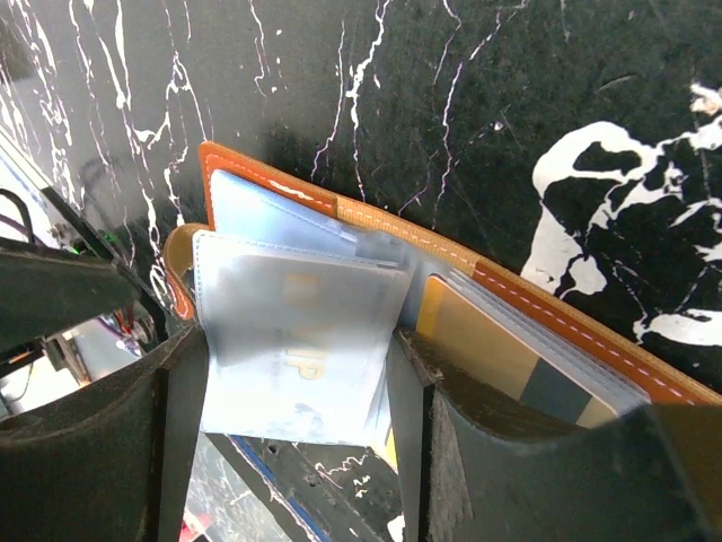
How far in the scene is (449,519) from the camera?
0.079m

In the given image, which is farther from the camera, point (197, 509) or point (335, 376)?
point (197, 509)

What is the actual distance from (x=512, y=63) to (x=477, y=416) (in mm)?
66

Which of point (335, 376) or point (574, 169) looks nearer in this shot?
point (574, 169)

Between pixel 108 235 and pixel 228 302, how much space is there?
0.255m

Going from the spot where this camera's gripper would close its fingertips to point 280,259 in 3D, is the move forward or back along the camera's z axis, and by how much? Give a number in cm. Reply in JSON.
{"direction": "back", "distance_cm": 2.6}

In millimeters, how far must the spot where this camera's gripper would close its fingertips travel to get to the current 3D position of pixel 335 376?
18

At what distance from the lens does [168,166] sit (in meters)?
0.219

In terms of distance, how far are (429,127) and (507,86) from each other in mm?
21

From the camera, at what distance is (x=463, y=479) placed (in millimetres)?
72

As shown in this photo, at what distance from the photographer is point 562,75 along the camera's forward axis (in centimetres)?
9.1

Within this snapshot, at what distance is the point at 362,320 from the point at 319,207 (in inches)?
1.36

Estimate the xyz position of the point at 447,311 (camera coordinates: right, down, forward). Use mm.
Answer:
(21, 10, 124)

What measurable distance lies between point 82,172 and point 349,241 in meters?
0.266

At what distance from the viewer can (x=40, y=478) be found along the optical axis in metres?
0.053

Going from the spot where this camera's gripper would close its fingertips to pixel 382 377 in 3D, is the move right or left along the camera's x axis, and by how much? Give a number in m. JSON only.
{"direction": "right", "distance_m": 0.026}

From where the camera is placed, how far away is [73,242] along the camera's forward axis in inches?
14.76

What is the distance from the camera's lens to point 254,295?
0.422 feet

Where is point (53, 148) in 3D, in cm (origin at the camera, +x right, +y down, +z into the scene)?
(-22.6, -9.0, 34.2)

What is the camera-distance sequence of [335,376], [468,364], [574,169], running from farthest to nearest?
[335,376]
[468,364]
[574,169]

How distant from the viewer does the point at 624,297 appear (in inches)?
3.98

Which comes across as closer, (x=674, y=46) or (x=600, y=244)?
(x=674, y=46)

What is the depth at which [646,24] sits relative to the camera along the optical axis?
3.13 inches

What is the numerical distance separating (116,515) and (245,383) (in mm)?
78

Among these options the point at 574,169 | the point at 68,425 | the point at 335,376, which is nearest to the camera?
the point at 68,425

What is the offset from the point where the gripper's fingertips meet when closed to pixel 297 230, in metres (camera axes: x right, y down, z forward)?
(0.000, -0.031, -0.004)

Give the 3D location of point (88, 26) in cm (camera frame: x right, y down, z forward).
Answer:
(-12.5, -11.3, 21.5)
